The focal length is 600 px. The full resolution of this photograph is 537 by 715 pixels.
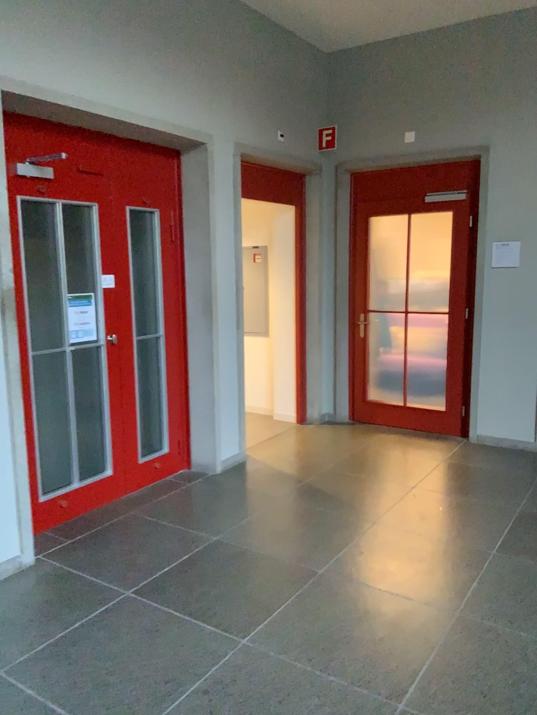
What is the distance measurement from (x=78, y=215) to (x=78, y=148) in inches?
15.5

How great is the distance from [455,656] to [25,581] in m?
2.04

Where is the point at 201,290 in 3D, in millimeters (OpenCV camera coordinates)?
(-483, -434, 4363)

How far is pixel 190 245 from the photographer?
14.0 feet

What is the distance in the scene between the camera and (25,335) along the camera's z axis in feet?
10.4

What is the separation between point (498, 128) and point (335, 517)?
10.9 ft

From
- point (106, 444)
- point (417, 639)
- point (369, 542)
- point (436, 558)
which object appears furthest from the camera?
point (106, 444)

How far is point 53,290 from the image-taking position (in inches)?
138

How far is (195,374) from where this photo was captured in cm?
444

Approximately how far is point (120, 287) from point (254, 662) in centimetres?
245

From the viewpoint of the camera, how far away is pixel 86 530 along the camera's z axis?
11.5ft

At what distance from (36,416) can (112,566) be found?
965 millimetres

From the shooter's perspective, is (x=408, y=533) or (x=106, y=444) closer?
(x=408, y=533)

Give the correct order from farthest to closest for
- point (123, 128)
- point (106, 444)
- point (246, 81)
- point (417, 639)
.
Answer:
point (246, 81), point (106, 444), point (123, 128), point (417, 639)

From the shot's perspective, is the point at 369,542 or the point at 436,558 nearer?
the point at 436,558

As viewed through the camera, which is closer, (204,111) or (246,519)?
(246,519)

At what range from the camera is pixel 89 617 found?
2.65m

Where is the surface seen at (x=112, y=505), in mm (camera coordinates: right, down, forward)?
(-1017, 1021, 3900)

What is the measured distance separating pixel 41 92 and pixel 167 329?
1.83m

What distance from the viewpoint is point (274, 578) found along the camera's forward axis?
2.98 m

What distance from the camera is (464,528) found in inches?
138

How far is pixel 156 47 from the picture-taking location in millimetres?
3705

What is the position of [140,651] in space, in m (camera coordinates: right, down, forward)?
(-0.52, 1.23, 2.42)
